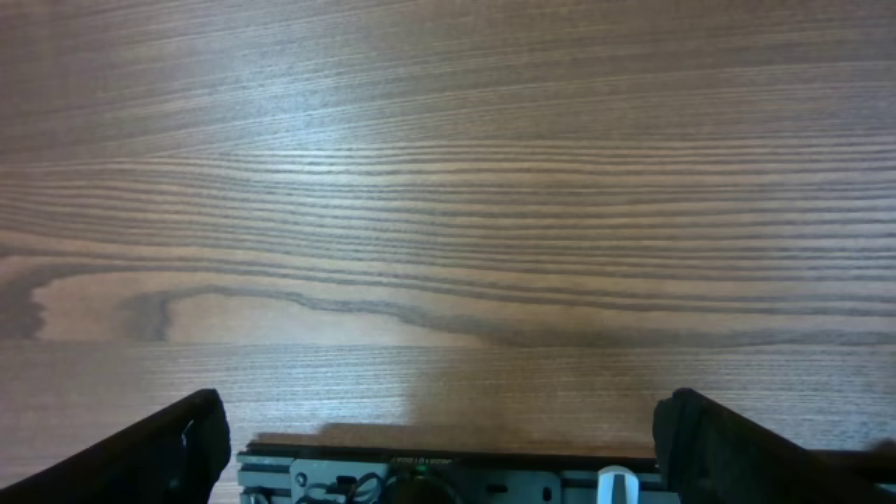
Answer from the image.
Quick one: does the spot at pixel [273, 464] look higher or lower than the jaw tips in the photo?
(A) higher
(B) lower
B
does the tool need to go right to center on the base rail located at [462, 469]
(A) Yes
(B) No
A
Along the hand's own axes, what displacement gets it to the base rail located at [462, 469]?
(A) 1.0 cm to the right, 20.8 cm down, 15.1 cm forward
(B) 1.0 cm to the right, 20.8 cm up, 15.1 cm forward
A
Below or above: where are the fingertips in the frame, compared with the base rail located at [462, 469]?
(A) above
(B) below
A
